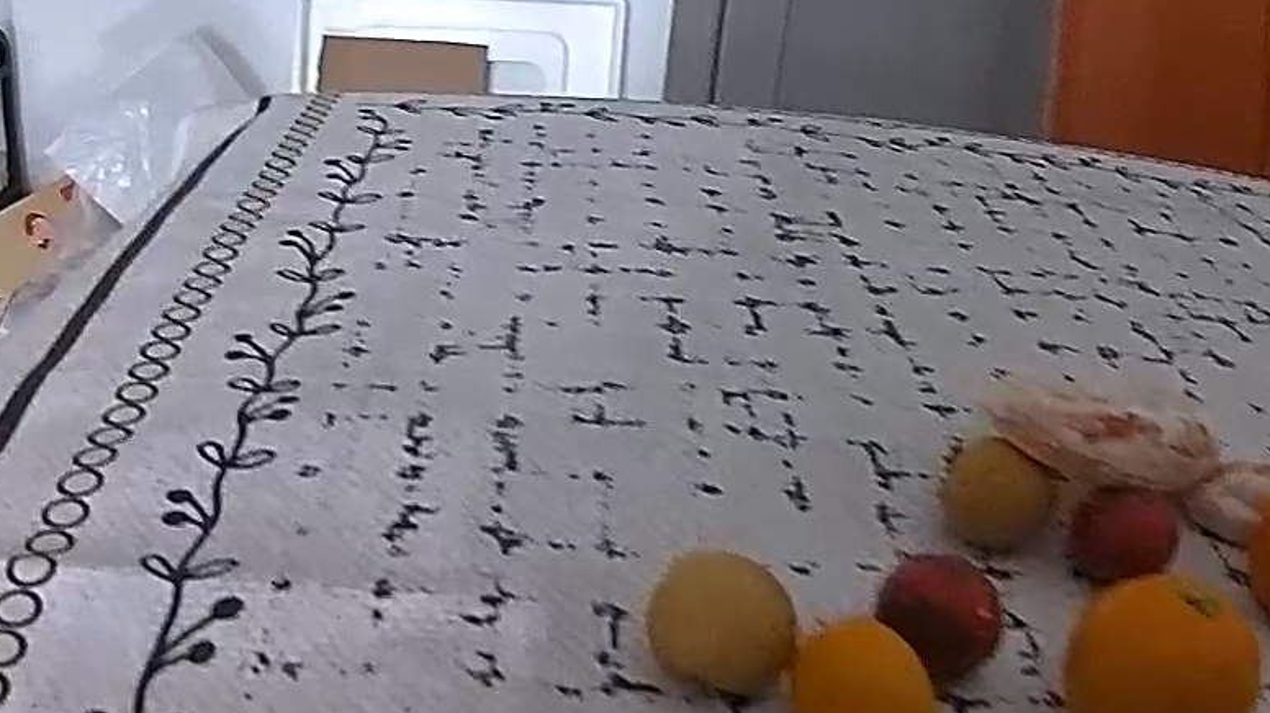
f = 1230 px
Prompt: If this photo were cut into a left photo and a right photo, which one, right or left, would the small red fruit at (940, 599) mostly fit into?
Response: right

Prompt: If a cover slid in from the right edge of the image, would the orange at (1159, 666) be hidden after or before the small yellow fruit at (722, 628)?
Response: before

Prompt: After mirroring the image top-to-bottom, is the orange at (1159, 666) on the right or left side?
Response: right

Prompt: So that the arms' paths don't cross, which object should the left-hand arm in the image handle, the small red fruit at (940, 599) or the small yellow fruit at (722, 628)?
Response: the small yellow fruit

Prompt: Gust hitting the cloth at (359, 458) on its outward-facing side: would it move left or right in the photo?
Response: right

